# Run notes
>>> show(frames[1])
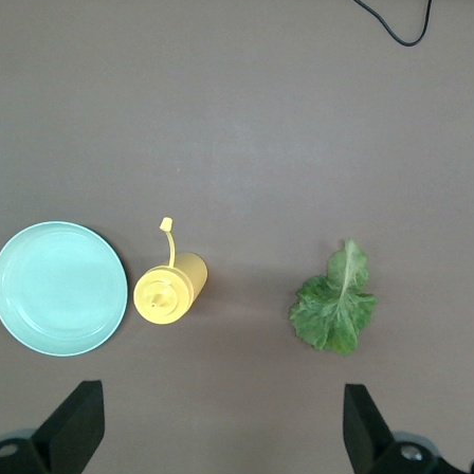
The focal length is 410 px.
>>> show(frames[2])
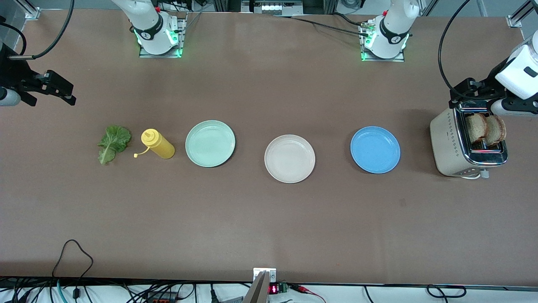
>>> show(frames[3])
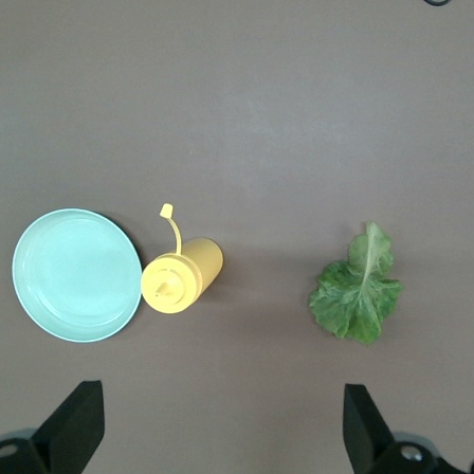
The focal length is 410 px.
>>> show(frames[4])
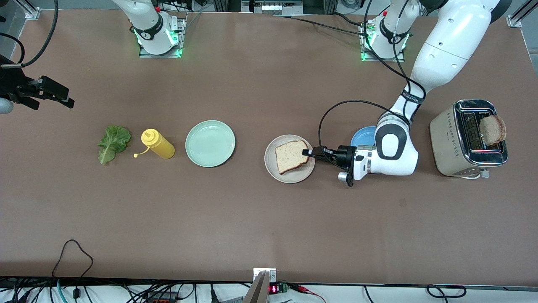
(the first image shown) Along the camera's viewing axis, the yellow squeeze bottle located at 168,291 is 43.8cm out.
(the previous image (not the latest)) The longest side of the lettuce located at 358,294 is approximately 15.6cm.
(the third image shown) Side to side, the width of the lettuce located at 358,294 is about 10.8cm.
